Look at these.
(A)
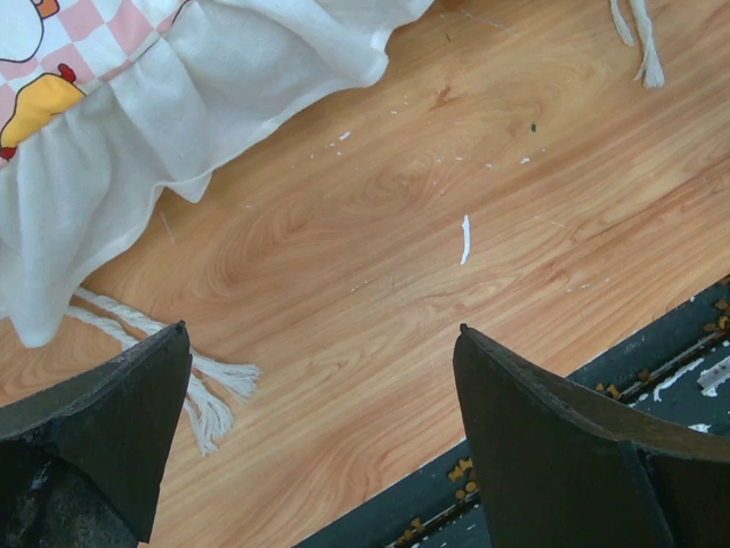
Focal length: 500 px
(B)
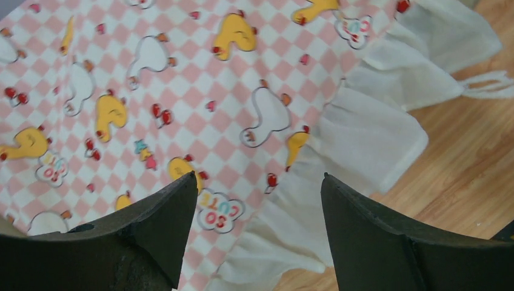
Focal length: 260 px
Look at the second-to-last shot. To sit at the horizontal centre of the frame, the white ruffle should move right.
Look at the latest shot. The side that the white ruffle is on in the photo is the right.
